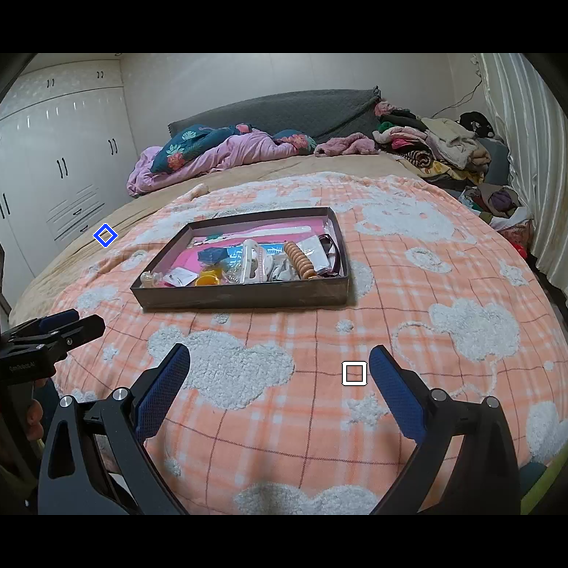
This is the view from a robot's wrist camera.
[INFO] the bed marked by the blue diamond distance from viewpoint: 754 millimetres
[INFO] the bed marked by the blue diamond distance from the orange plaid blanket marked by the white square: 1080 millimetres
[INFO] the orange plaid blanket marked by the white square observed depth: 186 millimetres
